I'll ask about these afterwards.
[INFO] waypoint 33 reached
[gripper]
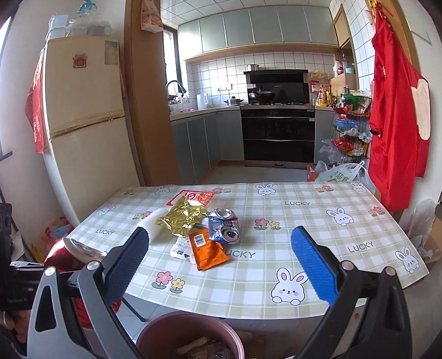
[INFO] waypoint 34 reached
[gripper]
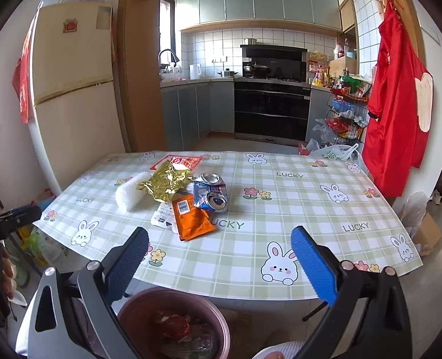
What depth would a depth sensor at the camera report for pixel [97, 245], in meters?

0.318 metres

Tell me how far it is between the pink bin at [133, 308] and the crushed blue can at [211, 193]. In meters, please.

0.358 metres

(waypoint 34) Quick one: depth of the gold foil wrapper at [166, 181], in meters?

0.456 metres

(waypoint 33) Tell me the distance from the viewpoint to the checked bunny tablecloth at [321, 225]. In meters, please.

0.454 metres

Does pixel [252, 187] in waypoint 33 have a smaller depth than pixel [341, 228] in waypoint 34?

no

